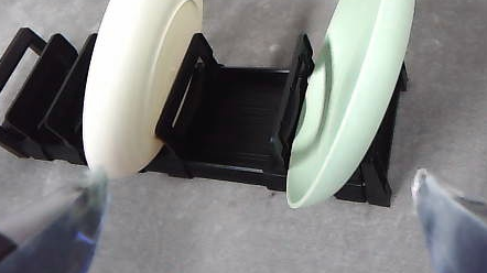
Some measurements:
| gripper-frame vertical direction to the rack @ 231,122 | down |
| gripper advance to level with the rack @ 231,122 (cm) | 31 |
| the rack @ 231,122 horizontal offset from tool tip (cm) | left: 3 |
